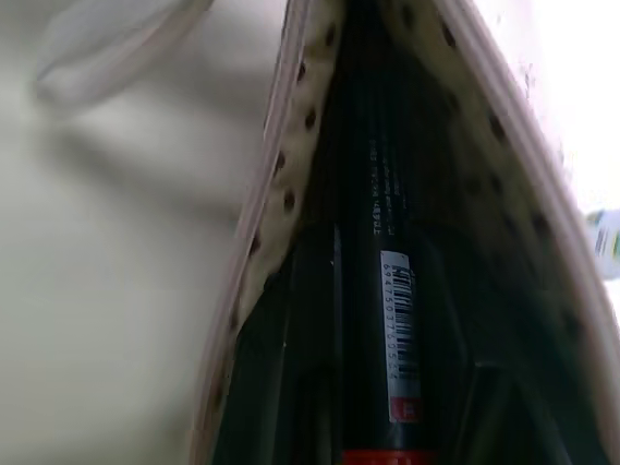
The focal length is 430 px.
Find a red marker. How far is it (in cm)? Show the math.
Pixel: (386, 269)
Endpoints: (340, 264), (413, 260)
Apparent span = sqrt((413 - 340)^2 + (264 - 260)^2) = 73 px
True span: about 1.3 cm
Depth = focal length * true span / apparent span = 430 * 1.3 / 73 = 7.7 cm
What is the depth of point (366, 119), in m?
0.098
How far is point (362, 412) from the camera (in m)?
0.066
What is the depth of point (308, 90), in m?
0.074
